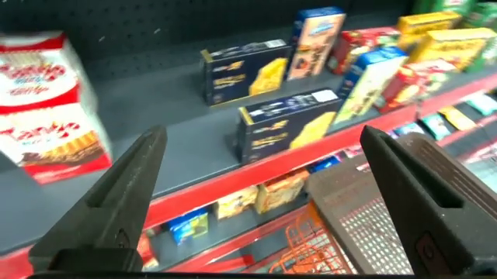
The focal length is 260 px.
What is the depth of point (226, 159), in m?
0.445
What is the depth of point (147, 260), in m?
0.669
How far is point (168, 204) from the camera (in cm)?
39.1
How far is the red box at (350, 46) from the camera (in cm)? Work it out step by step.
Actual span ≈ 16.8 cm
Endpoints: (328, 59), (390, 26)
Span in the image = √((390 - 328)² + (59 - 26)²) = 70 px
Distance from the camera = focal length · actual span / span in the image = 260 · 16.8 / 70 = 62.4 cm
